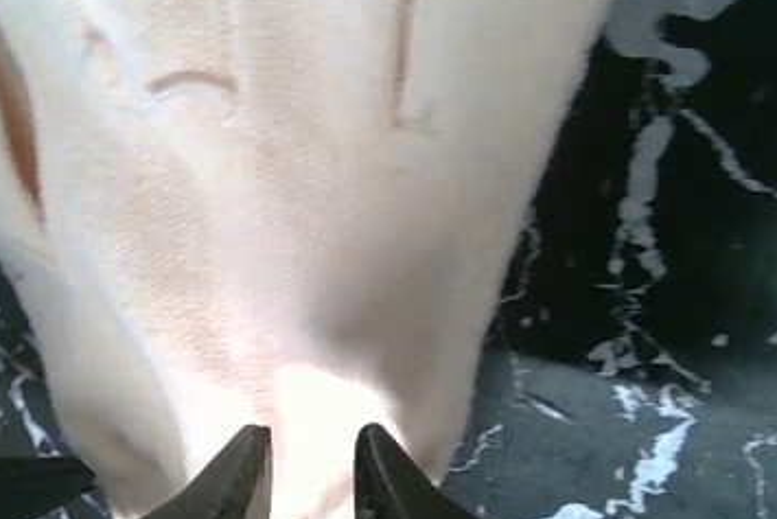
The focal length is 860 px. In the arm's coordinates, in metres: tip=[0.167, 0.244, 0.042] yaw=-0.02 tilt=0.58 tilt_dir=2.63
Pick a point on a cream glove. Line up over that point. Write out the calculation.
Cream glove: pixel (254, 79)
Spot straight below the gripper: (356, 393)
Error right in the image ≈ -0.020 m
Error up in the image ≈ 0.056 m
Image right, in the arm's axes = (cos(yaw), sin(yaw)) = (cos(-0.02), sin(-0.02)) = (1.000, -0.020)
Image up, in the arm's axes = (-sin(yaw), cos(yaw)) = (0.020, 1.000)
Move = error right * image right + error up * image up = -0.020 * (1.000, -0.020) + 0.056 * (0.020, 1.000) = (-0.019, 0.056) m
New position = tip + move = (0.167, 0.244) + (-0.019, 0.056) = (0.148, 0.300) m
Length of the move = sqrt((-0.019)^2 + 0.056^2) = 0.059 m
Lined up before the move (within 0.02 m)? 0.059 >= 0.02, so no
